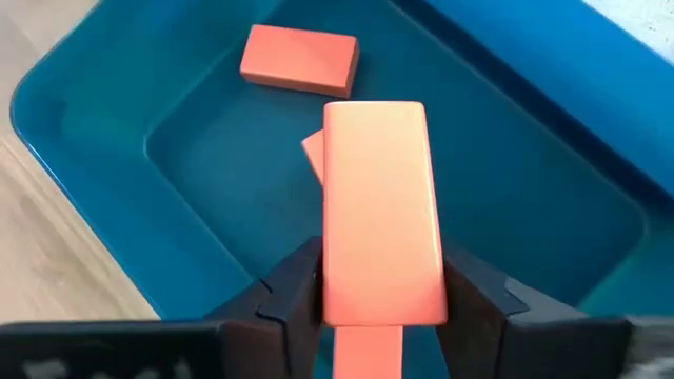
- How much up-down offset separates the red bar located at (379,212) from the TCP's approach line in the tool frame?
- Up 20 mm.
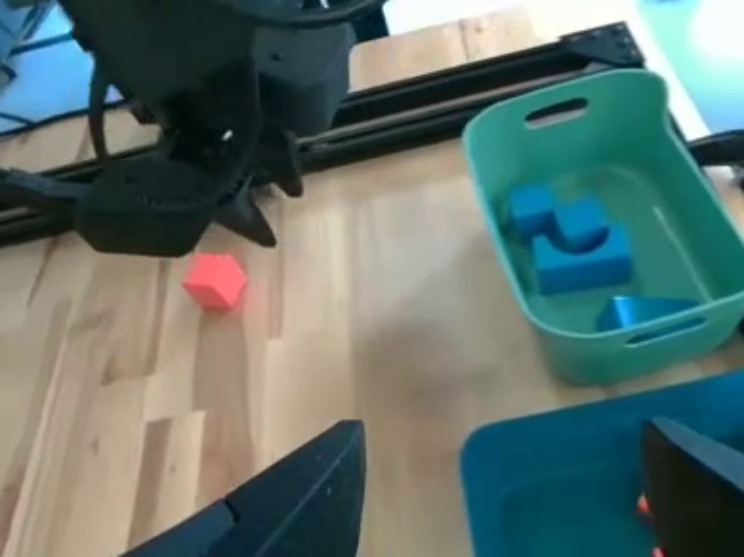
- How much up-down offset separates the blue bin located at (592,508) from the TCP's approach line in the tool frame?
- Down 158 mm.
